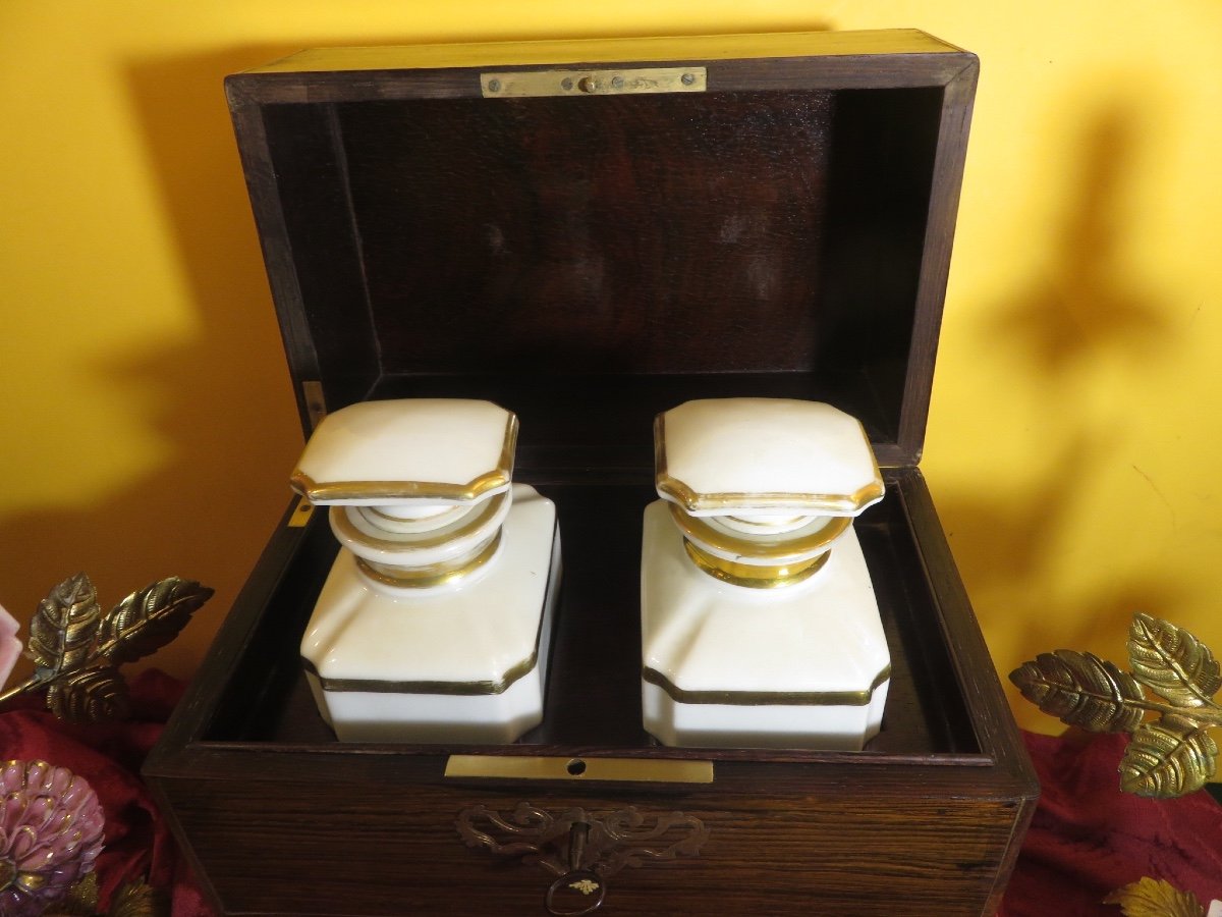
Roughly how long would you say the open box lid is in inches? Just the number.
9.1
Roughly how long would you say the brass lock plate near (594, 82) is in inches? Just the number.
2.4
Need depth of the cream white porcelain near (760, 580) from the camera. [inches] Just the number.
13.5
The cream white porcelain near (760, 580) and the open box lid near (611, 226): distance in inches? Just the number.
5.8
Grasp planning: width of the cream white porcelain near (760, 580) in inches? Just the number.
2.4
